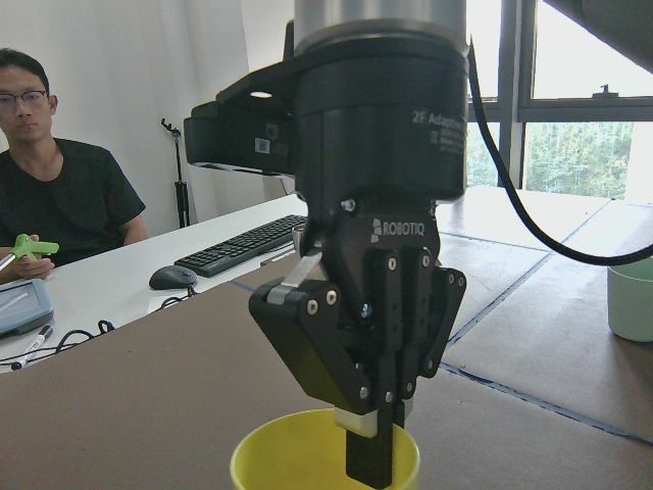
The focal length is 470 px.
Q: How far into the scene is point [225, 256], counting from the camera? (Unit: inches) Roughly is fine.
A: 45 inches or so.
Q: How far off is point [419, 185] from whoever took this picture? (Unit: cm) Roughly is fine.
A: The depth is 19 centimetres.
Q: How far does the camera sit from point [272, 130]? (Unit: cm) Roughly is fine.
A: It's 24 centimetres away.
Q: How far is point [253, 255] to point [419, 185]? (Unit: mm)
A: approx 1017 millimetres
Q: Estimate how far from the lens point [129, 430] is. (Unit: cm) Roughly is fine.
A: Looks like 48 centimetres.
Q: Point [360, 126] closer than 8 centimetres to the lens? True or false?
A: false
